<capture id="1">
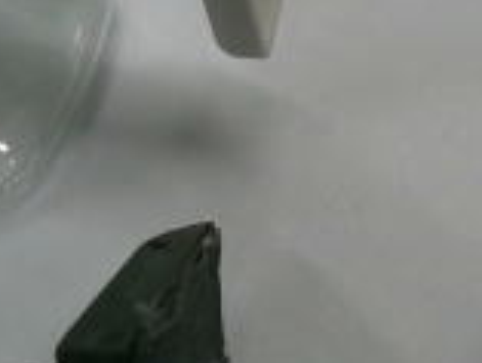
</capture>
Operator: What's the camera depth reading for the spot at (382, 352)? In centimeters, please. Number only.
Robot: 10.4
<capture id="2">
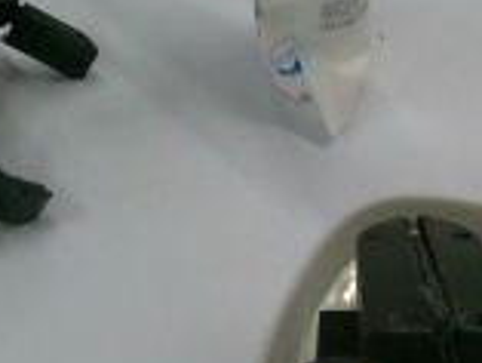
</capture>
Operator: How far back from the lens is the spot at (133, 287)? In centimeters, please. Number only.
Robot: 27.7
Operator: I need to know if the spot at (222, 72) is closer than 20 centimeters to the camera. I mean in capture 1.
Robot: yes
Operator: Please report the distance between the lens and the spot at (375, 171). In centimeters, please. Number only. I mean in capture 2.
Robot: 29.1
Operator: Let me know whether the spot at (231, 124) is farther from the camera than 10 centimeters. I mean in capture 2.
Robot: yes
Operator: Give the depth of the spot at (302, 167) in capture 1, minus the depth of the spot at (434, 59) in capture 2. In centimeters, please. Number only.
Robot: -20.4
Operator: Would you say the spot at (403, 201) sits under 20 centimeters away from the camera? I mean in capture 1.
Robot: yes
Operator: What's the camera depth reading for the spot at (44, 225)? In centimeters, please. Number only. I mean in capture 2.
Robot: 30.8
